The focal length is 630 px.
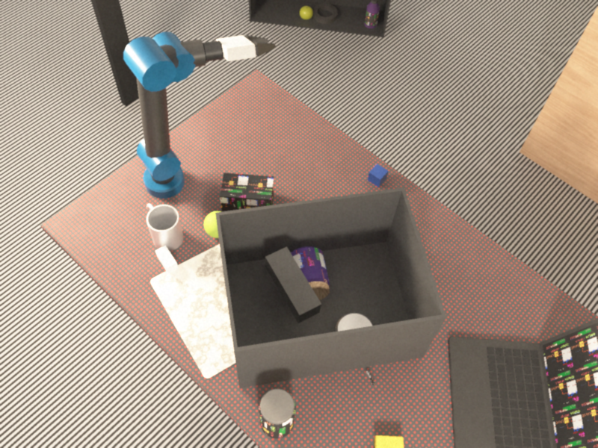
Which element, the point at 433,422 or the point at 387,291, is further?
the point at 387,291

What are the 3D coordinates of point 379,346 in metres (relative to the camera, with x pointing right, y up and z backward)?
(0.160, -0.245, -1.255)

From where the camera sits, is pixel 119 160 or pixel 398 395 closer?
pixel 398 395

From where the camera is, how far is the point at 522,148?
2554mm

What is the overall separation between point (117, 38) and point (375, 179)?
51.34 inches

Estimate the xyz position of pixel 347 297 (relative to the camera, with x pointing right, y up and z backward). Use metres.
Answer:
(0.110, -0.168, -1.434)

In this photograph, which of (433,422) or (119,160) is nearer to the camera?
(433,422)

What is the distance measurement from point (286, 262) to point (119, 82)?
1.512 metres

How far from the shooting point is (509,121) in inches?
105.16

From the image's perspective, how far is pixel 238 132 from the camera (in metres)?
1.681

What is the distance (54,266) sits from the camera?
2.240m

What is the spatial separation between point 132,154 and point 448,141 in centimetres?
128.2

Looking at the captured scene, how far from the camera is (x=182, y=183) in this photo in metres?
1.567

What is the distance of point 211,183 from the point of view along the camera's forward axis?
159.2 cm

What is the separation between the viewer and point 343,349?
4.028 ft

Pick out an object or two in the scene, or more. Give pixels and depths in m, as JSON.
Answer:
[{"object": "laptop", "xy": [525, 391], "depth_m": 1.328}, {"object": "mug", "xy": [164, 222], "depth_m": 1.503}, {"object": "block", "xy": [292, 284], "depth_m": 1.309}, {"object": "box", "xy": [246, 191], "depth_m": 1.493}]

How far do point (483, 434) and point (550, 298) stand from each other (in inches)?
14.78

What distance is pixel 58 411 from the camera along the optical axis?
197.6cm
